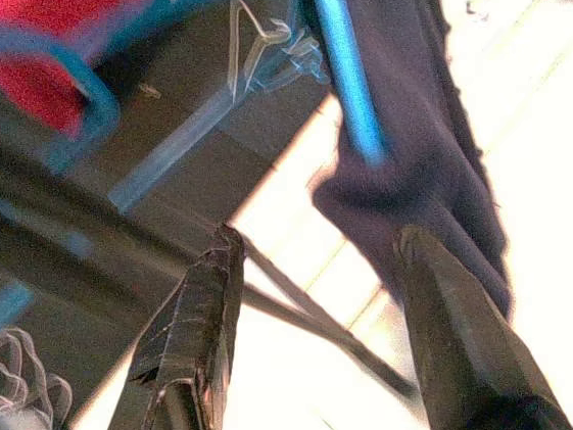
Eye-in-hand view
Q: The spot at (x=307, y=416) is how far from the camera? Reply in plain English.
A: The camera is 32.8 inches from the spot at (x=307, y=416).
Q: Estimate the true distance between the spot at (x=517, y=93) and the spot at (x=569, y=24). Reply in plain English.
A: Around 7.6 inches, point to point.
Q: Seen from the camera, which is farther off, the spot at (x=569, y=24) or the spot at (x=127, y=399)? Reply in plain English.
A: It's the spot at (x=569, y=24).
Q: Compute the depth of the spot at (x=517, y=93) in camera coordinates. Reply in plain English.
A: The depth is 35.4 inches.
